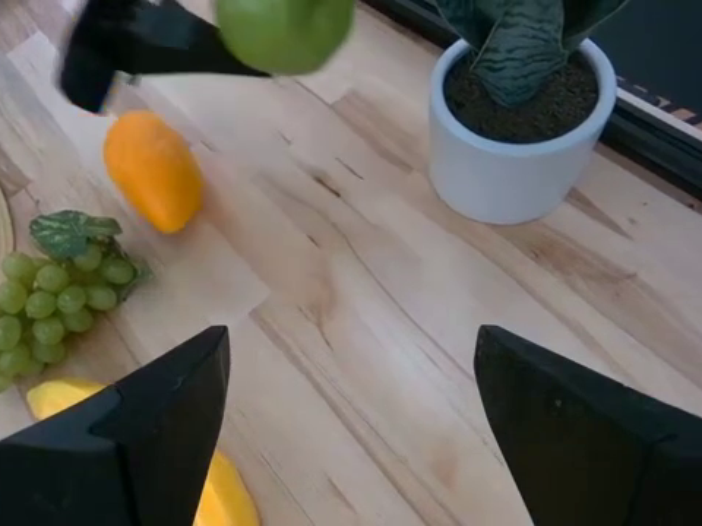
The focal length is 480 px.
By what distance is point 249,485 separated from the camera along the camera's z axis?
0.261 meters

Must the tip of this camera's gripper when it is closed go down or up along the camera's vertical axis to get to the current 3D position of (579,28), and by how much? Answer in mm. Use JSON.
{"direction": "up", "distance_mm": 117}

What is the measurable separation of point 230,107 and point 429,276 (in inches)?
8.64

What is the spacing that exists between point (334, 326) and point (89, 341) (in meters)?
0.171

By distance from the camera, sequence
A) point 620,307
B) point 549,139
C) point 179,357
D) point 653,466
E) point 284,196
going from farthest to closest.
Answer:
1. point 284,196
2. point 620,307
3. point 549,139
4. point 179,357
5. point 653,466

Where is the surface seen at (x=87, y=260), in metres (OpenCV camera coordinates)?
(-0.171, -0.002, 0.292)

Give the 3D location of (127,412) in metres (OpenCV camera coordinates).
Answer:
(-0.031, 0.021, 0.063)

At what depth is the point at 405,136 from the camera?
1.145 ft

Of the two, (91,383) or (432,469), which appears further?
(91,383)

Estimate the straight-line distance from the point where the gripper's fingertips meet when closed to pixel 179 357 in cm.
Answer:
4.1

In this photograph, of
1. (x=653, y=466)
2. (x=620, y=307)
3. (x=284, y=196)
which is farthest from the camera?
(x=284, y=196)

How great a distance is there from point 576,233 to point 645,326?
0.065 metres

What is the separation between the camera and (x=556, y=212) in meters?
0.308

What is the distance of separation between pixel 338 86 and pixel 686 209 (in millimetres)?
249

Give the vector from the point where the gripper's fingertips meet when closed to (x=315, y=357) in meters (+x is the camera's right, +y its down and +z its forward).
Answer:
(-0.024, 0.038, 0.179)

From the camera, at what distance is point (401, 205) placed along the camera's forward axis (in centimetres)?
32.5

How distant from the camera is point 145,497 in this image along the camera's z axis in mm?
63

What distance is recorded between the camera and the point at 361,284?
0.999ft

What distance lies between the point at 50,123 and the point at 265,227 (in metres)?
0.251

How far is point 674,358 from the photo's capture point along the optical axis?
0.264 metres

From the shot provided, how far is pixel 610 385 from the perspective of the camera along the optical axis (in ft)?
0.261

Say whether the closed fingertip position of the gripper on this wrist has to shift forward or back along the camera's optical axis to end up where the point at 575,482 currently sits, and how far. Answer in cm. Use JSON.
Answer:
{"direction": "back", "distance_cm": 3.4}

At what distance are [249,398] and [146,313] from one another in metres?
0.098

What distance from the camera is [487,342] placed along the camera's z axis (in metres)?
0.103

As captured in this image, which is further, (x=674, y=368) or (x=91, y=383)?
(x=91, y=383)

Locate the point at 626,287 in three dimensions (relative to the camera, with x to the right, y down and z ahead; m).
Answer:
(0.156, 0.014, 0.283)

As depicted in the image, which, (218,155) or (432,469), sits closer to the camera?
(432,469)
